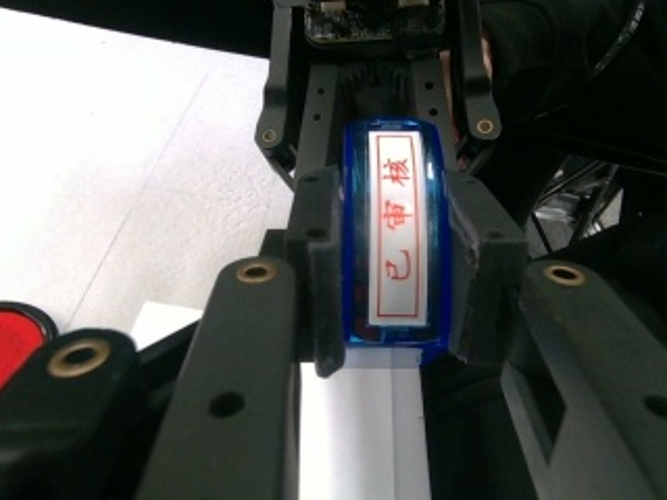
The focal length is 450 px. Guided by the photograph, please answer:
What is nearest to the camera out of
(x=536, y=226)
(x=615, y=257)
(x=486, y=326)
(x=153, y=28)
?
(x=486, y=326)

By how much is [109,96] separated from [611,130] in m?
0.425

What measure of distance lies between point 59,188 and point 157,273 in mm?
107

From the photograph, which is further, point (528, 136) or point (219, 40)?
point (219, 40)

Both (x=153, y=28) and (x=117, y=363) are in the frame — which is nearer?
(x=117, y=363)

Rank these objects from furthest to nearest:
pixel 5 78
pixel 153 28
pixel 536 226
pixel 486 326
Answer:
pixel 536 226
pixel 153 28
pixel 5 78
pixel 486 326

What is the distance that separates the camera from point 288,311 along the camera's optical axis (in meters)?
0.071

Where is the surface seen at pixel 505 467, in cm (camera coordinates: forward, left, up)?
(23.5, -9.2, -11.6)

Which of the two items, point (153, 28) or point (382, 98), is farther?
point (153, 28)

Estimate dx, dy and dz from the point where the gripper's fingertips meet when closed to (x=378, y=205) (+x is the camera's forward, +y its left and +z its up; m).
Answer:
(-0.007, 0.000, 0.005)

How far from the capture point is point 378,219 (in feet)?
0.328

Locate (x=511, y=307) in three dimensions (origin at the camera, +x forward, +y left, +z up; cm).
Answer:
(8.3, -3.3, -1.1)

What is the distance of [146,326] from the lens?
0.853ft

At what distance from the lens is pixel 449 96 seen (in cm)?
16.1

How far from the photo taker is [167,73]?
1.492ft

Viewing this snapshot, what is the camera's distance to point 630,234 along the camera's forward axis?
36.1 cm

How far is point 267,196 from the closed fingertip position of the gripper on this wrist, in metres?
0.255

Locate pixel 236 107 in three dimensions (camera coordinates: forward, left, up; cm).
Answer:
(43.4, 9.1, 13.6)

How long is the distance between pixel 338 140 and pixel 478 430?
182 mm

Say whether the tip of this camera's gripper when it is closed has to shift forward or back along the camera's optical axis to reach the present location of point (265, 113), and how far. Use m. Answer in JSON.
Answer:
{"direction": "forward", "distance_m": 0.055}

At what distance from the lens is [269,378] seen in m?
0.058

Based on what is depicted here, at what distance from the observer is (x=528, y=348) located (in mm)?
79

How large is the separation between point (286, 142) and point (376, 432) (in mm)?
160

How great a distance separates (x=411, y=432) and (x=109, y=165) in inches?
11.27

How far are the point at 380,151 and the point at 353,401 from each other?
17.7 cm

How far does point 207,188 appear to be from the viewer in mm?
349

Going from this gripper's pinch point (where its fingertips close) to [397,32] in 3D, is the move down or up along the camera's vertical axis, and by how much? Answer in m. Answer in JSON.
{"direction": "up", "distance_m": 0.071}
